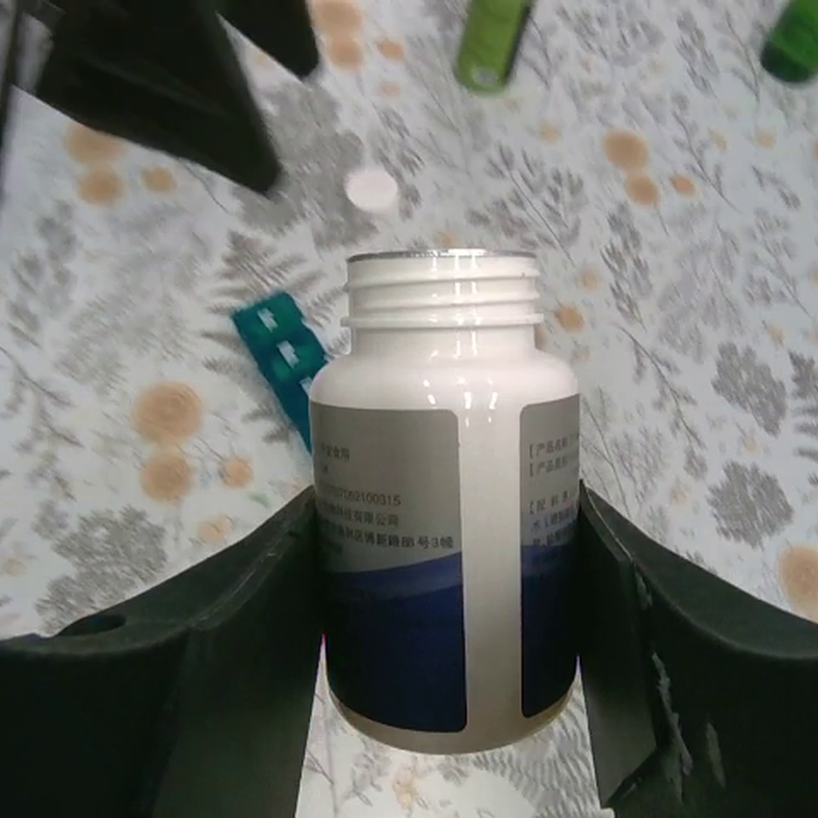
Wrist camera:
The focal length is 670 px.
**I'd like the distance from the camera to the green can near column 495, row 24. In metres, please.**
Depth: 0.486 metres.

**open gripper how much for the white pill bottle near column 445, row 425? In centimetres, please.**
4.6 centimetres wide.

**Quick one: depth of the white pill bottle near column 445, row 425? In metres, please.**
Around 0.103 metres.

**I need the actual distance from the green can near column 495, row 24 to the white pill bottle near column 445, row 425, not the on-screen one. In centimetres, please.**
About 48.1 centimetres.

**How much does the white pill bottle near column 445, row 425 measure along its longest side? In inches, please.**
Maybe 3.3 inches.

